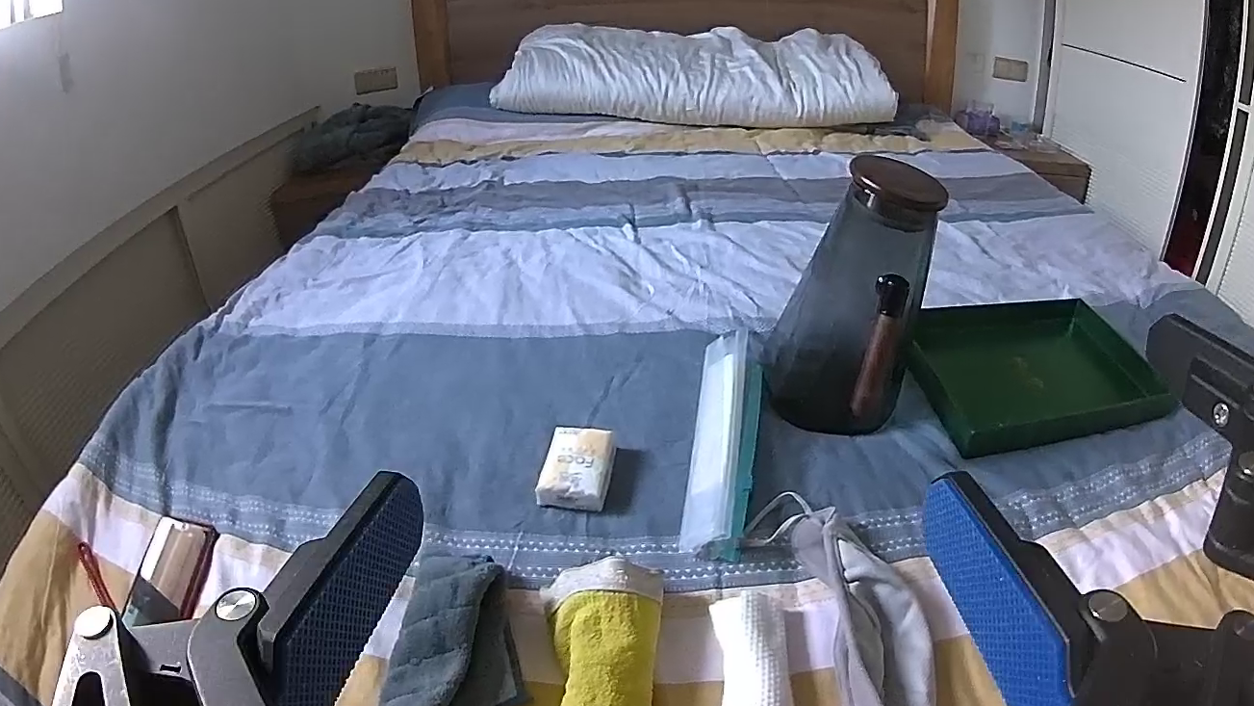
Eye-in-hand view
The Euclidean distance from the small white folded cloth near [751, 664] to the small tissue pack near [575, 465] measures 20.6cm.
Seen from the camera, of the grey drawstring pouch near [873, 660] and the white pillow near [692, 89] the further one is the white pillow.
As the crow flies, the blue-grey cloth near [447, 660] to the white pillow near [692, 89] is 137.0cm.
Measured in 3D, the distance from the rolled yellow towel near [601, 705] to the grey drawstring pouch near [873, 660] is 15.9cm.
